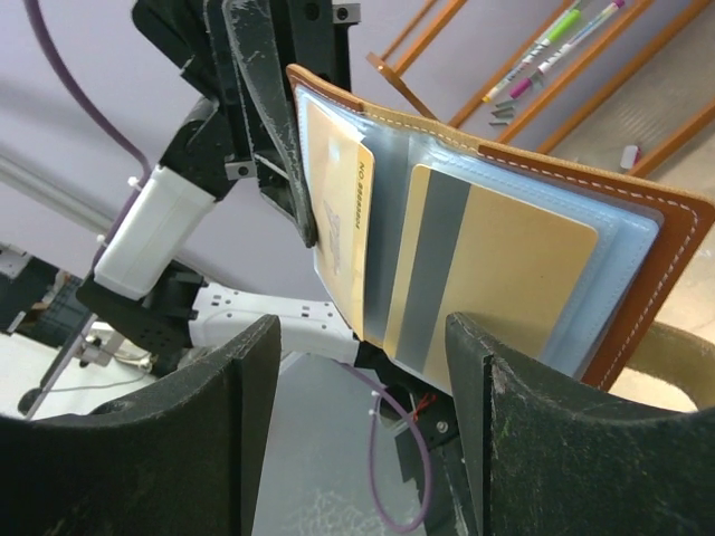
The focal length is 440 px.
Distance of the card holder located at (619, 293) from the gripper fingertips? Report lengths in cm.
8 cm.
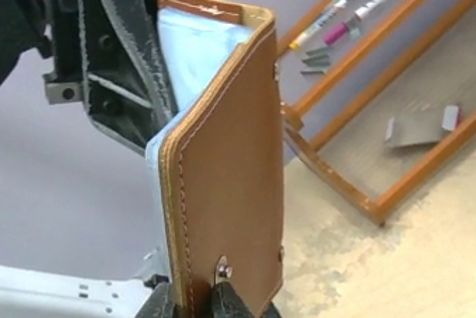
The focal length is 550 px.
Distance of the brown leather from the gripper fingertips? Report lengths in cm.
4 cm.
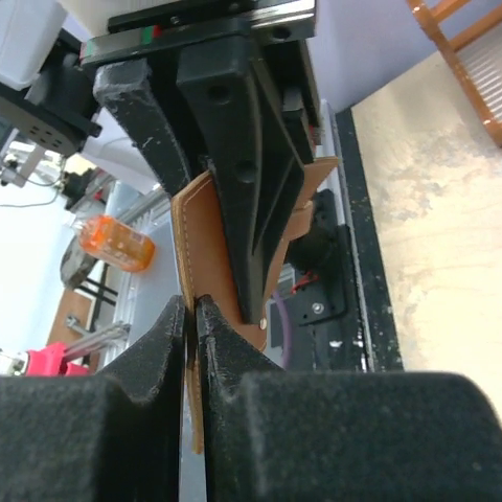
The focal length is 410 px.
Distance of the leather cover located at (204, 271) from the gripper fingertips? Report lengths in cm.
1 cm.
